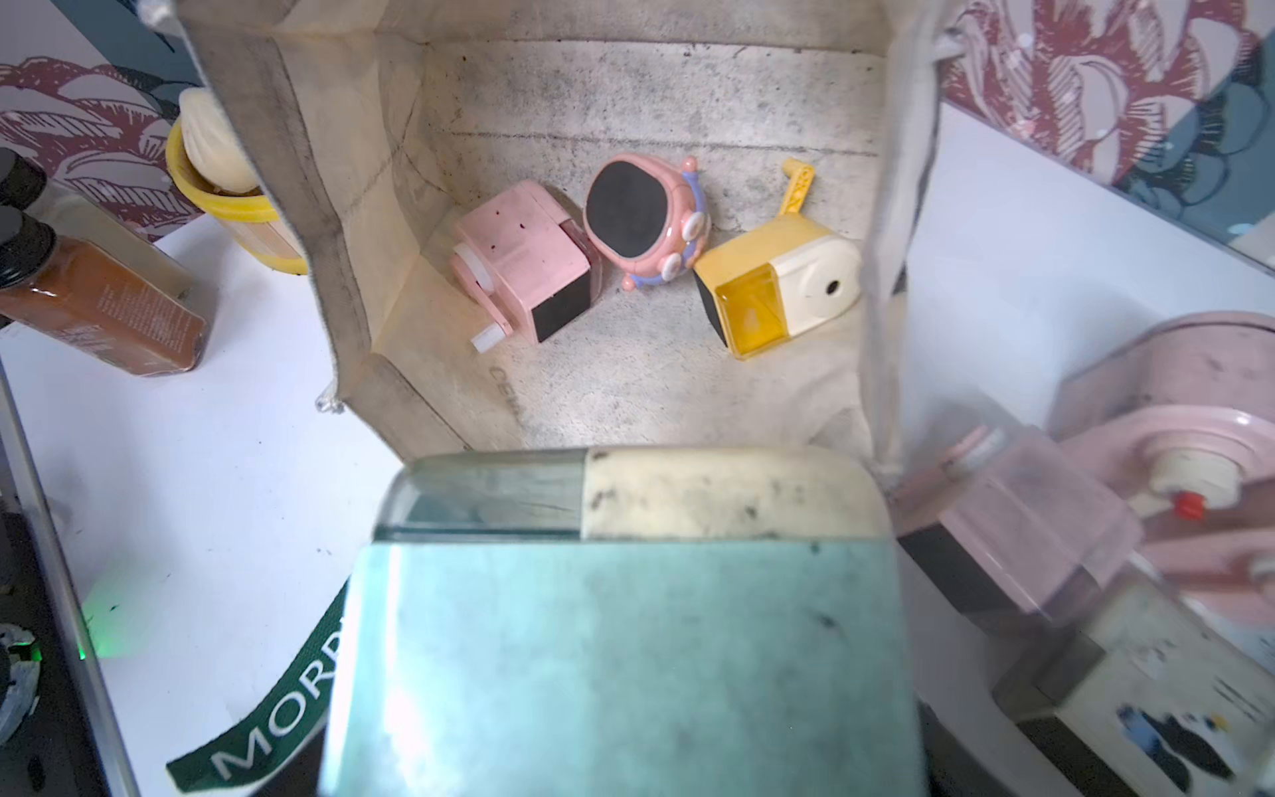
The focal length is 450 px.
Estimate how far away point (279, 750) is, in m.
0.21
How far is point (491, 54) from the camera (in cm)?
29.5
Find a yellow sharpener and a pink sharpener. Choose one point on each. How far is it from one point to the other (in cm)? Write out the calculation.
Yellow sharpener: pixel (777, 280), depth ≈ 24.9 cm
Pink sharpener: pixel (528, 261), depth ≈ 26.8 cm
Difference across the image ≈ 14.3 cm
Depth difference = 26.8 - 24.9 = 1.9 cm
Distance = sqrt(difference across the image^2 + depth difference^2) = sqrt(14.3^2 + 1.9^2) = 14.4 cm
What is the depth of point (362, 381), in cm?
18.2
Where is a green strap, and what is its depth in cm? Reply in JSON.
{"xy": [254, 748], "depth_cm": 21.7}
